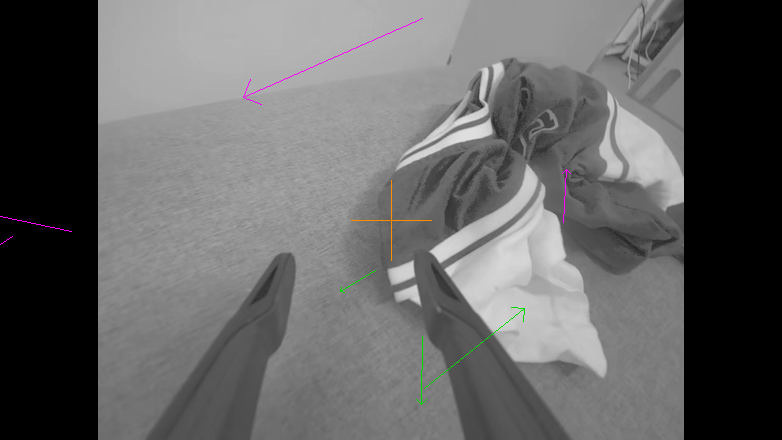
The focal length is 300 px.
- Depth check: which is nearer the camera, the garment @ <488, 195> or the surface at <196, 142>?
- the garment @ <488, 195>
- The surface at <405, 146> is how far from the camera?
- 25.9 cm
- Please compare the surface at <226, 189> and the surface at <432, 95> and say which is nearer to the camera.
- the surface at <226, 189>
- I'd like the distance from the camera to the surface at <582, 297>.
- 17.2 cm
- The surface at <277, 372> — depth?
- 12.6 cm
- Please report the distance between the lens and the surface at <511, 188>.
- 16.1 cm
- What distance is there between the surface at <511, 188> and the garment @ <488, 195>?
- 1.2 cm
